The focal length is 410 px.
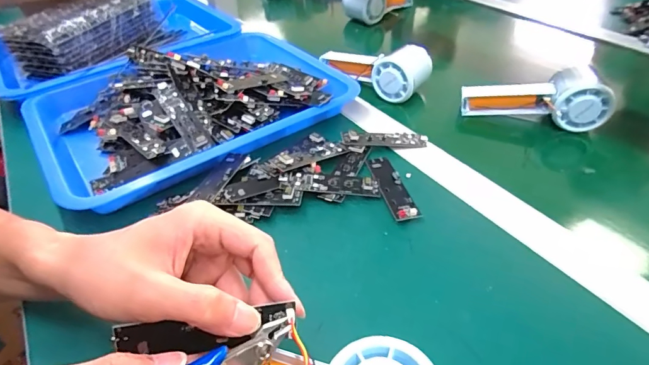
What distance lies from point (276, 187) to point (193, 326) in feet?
0.59

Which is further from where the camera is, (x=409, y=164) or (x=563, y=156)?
(x=563, y=156)

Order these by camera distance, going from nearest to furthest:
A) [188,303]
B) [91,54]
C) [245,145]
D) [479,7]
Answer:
[188,303]
[245,145]
[91,54]
[479,7]

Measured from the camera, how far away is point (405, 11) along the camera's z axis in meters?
0.81

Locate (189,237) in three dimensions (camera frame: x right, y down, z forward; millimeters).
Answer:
(-74, 30, 224)

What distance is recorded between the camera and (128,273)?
0.20 meters

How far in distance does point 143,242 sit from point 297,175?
18.2 cm

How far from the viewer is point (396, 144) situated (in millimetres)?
437

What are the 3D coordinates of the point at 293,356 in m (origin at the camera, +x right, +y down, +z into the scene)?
(-0.018, 0.099, 0.232)

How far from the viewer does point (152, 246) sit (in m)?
0.22

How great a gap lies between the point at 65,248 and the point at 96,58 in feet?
1.47

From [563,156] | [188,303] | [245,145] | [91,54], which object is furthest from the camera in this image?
[91,54]

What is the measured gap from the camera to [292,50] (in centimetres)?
57.1

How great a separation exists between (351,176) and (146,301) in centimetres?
23.6

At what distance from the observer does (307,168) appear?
1.288 feet

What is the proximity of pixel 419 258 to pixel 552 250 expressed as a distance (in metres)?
0.11

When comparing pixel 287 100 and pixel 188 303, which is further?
pixel 287 100

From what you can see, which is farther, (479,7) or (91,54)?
(479,7)

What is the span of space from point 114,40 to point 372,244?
0.51 metres

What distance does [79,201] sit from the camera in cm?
35.2

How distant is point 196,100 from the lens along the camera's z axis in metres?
0.44

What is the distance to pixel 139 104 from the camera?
1.417 feet

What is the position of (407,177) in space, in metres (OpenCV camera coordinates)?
(0.082, -0.005, 0.403)
